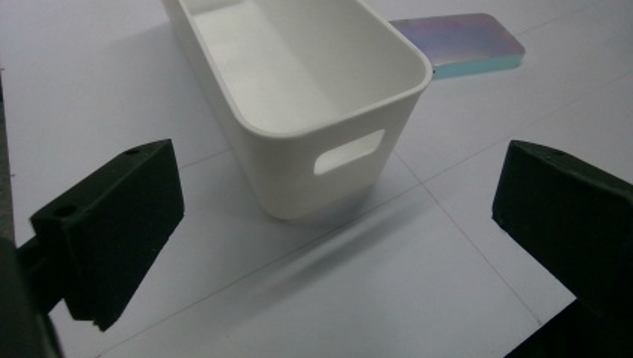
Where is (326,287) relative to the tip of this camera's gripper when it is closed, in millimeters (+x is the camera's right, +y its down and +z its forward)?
(1, 68, 83)

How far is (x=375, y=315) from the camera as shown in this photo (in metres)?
0.183

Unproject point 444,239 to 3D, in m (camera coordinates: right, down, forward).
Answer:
(0.083, 0.039, 0.209)

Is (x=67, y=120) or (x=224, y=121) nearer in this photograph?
(x=224, y=121)

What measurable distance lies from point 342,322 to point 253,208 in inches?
3.59

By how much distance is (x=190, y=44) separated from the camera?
20.5 cm

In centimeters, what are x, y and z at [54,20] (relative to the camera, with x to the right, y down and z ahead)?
(-26.0, -15.8, 31.9)

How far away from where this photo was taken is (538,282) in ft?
0.645

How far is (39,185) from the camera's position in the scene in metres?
0.219

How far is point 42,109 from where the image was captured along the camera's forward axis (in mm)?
256

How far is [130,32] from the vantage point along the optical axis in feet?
1.030

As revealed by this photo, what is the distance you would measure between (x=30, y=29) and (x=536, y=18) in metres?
0.516

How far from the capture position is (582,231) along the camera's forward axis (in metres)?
0.065

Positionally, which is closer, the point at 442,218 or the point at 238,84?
the point at 442,218

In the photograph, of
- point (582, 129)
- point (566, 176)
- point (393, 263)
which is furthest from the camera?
point (582, 129)

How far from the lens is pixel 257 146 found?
137mm

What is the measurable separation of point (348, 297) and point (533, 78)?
0.875 feet

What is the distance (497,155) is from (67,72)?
1.200 feet

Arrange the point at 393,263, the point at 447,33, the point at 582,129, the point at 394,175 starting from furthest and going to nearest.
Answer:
the point at 447,33
the point at 582,129
the point at 394,175
the point at 393,263

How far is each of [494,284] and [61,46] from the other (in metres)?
0.405

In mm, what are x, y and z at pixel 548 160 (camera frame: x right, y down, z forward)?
(52, -4, 72)

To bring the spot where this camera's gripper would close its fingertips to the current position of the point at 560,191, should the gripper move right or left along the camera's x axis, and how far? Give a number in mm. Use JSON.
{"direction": "right", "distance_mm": 48}

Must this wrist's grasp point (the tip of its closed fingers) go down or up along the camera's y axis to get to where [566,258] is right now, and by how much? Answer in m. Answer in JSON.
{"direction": "down", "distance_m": 0.022}

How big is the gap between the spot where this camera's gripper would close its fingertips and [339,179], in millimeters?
82

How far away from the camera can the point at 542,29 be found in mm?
339

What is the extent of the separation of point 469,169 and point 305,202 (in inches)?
5.16

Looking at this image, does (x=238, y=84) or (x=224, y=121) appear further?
(x=238, y=84)
